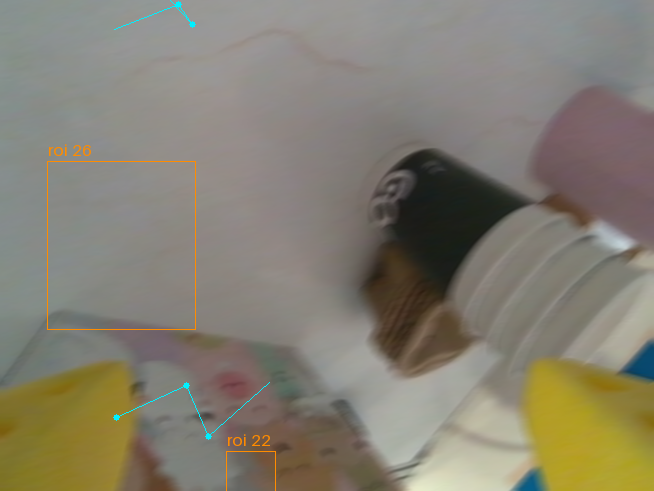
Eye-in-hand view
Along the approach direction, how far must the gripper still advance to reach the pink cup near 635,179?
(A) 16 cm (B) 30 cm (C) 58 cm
(B) 30 cm
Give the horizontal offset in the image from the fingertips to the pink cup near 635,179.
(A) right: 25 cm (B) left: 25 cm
(A) right: 25 cm
